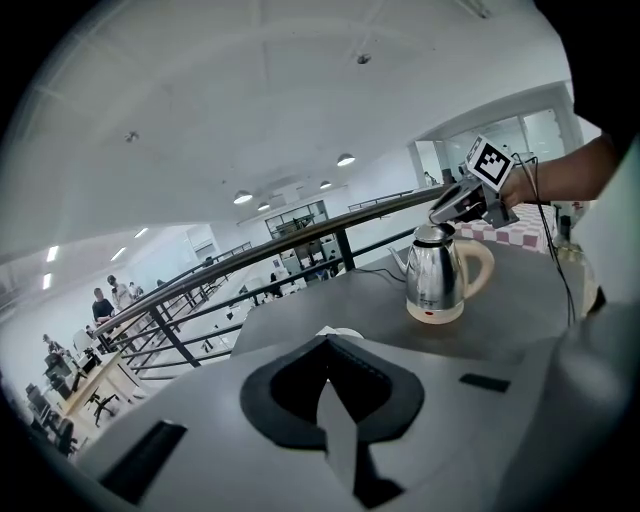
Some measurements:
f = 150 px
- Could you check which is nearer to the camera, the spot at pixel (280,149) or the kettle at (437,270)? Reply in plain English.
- Depth-wise, of the spot at pixel (280,149) and the kettle at (437,270), the nearer is the kettle at (437,270).
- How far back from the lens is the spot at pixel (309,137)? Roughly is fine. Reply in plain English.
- The depth of the spot at pixel (309,137) is 3.3 meters.
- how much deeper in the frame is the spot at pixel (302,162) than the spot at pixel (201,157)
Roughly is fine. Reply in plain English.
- The depth gap between the spot at pixel (201,157) and the farther spot at pixel (302,162) is 1.9 meters.
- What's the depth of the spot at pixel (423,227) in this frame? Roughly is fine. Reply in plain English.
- Measured from the camera, the spot at pixel (423,227) is 0.3 meters away.
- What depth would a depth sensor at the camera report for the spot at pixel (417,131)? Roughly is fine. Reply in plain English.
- The range from the camera to the spot at pixel (417,131) is 2.7 meters.
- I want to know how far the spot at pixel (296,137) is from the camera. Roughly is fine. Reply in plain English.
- The camera sees the spot at pixel (296,137) at a depth of 3.2 meters.
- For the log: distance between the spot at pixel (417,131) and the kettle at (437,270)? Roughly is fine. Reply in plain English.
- The real-world distance between the spot at pixel (417,131) and the kettle at (437,270) is approximately 4.5 meters.
